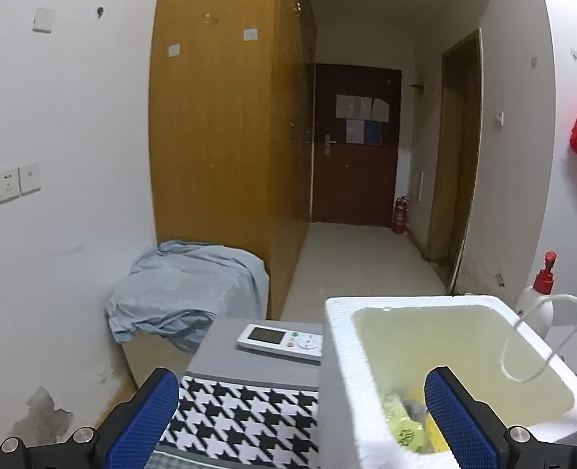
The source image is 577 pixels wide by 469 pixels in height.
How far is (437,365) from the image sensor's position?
0.252m

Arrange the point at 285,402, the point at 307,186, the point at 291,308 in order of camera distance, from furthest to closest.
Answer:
the point at 307,186, the point at 291,308, the point at 285,402

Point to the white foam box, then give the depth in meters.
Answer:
(368, 453), 0.107 meters

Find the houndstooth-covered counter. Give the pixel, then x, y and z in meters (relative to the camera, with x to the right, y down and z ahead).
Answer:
(249, 413), at (-0.047, 0.204, 0.307)

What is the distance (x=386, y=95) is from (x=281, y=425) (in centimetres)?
381.7

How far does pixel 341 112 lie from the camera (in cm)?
351.1

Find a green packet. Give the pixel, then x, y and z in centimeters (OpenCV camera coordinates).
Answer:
[405,426], at (8.9, 14.2, 18.5)

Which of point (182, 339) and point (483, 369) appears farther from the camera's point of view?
point (182, 339)

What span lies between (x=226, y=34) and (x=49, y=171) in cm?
90.4

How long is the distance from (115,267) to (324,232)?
2683 millimetres

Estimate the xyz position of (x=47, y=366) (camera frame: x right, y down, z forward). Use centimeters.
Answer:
(-79.0, 38.3, 69.0)

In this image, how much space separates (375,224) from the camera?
3849 mm

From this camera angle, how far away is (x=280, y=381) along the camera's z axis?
36.1 cm

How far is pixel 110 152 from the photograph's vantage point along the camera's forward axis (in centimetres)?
104.6

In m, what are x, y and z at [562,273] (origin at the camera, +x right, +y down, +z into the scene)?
(1.379, 0.126, 1.075)

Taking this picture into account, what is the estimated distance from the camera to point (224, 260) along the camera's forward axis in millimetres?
1287

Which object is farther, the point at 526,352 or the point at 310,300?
the point at 310,300

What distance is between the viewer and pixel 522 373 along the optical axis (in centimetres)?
17.3

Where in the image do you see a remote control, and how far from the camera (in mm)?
[281, 336], 429 mm

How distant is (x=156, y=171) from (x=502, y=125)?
1903 mm

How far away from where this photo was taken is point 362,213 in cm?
382.7
